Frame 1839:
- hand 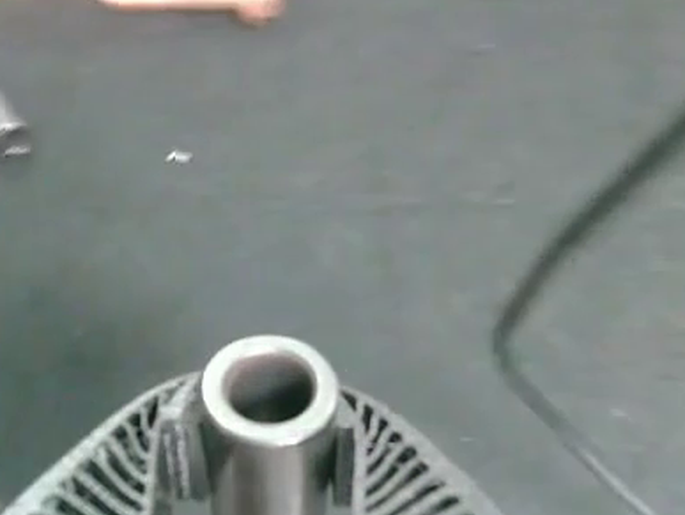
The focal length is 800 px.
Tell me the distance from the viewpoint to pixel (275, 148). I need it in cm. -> 30.7 cm, roughly.
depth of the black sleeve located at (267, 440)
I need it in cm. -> That's 10.7 cm.
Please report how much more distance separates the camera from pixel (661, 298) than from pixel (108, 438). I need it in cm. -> Depth difference is 15.7 cm.
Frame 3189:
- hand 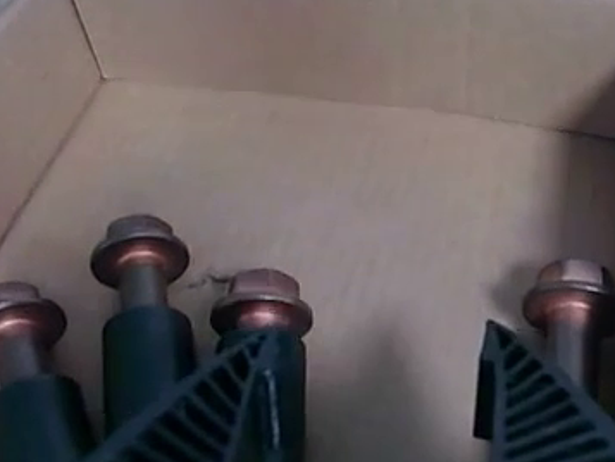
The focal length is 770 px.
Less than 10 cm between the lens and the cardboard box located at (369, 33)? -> No
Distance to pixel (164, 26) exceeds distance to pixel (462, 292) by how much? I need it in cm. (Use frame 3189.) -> Depth difference is 4.2 cm.
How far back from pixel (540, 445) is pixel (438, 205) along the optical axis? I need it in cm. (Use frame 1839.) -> 3.9 cm, approximately.
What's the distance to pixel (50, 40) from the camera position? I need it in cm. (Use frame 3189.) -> 20.5 cm.
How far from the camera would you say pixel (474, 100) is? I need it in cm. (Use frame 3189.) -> Maybe 19.1 cm.
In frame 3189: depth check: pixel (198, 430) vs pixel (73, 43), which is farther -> My answer is pixel (73, 43).
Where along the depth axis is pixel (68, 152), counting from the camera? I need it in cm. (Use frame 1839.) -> Estimated at 31.6 cm.
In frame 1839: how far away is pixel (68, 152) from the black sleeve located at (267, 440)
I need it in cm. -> Close to 24.1 cm.
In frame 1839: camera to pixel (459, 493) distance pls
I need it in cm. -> Approximately 10.1 cm.
